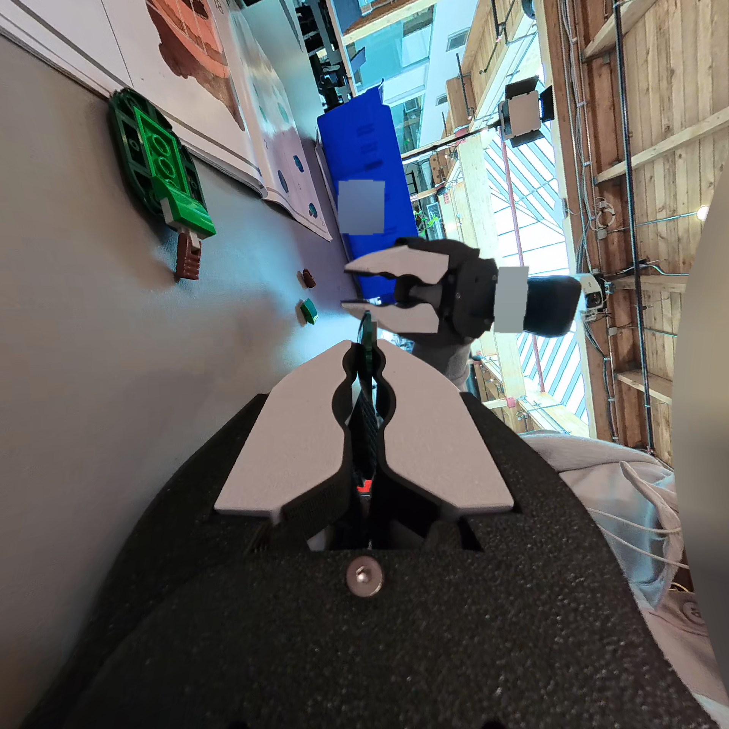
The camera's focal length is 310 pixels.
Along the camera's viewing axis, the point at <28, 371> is 6 cm out.
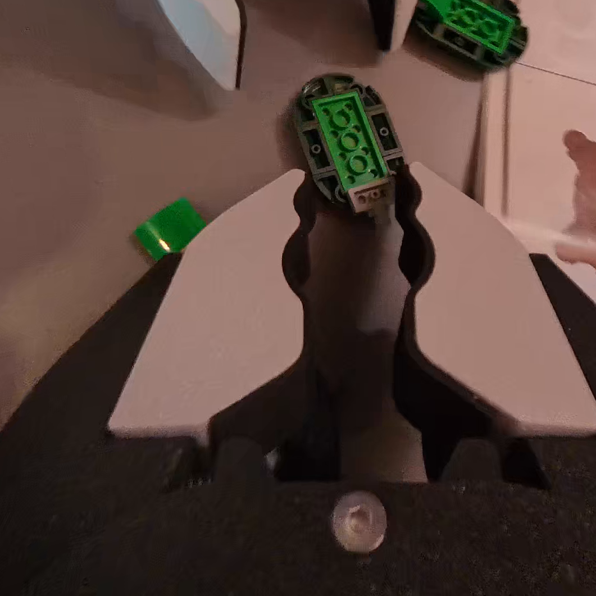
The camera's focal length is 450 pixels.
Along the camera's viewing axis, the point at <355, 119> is 14 cm out.
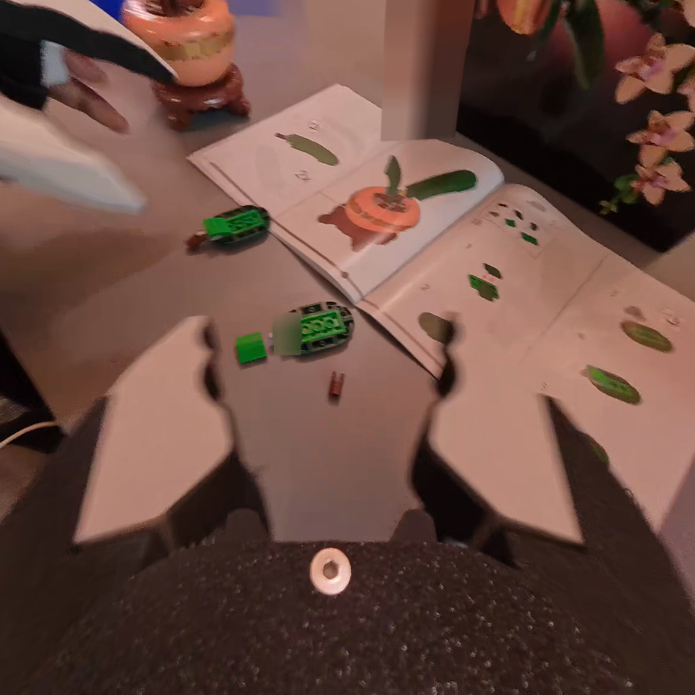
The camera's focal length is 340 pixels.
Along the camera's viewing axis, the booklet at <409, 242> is 24 cm out.
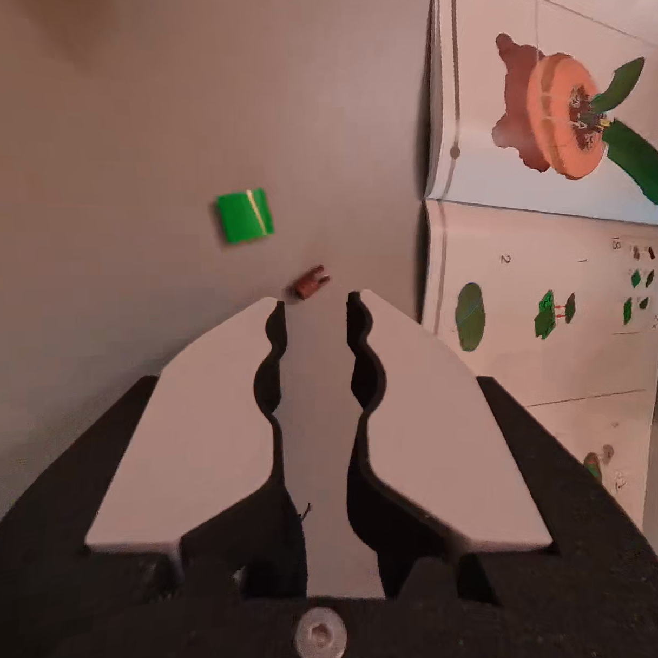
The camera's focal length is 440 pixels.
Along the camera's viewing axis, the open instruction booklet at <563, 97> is 21 cm out.
